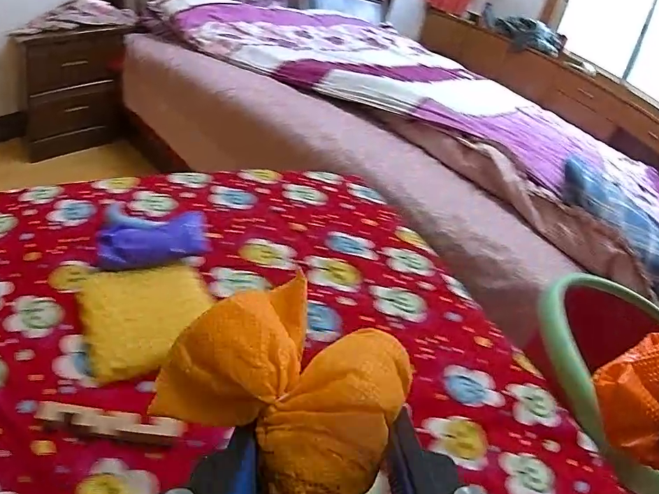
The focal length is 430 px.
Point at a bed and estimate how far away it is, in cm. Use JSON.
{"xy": [404, 126], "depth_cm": 93.4}
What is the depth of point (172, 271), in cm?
27.4
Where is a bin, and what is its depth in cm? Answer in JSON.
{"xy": [567, 336], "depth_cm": 29.4}
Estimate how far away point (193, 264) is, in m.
0.30
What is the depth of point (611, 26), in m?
2.25
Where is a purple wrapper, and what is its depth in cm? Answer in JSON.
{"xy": [151, 247], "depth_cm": 26.8}
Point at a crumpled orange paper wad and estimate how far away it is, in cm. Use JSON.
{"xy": [307, 397], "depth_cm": 10.1}
